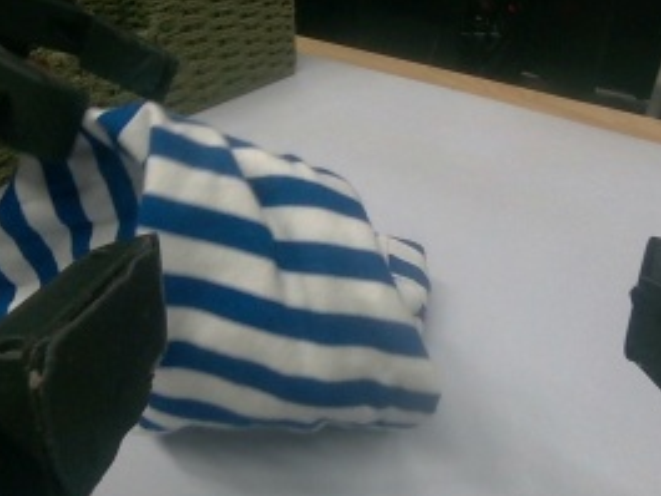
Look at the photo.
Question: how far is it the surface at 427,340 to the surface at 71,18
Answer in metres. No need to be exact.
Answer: 0.21 metres.

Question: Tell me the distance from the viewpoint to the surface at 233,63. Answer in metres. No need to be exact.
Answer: 0.46 metres.

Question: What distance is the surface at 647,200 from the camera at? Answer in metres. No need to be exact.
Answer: 0.33 metres.

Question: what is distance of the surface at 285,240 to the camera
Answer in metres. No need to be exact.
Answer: 0.16 metres.

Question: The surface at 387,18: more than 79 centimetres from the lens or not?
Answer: Yes.

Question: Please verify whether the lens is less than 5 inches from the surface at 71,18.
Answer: No.

